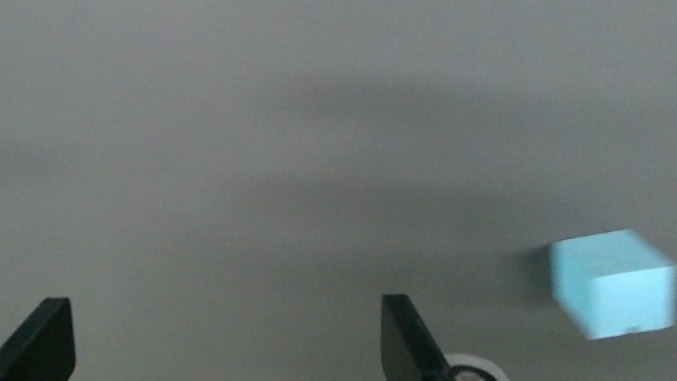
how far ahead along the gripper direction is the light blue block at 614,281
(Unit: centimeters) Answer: about 24.5 cm
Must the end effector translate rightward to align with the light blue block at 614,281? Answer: yes
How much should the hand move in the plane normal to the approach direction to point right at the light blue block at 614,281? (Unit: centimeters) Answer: right: 28.9 cm, down: 8.0 cm
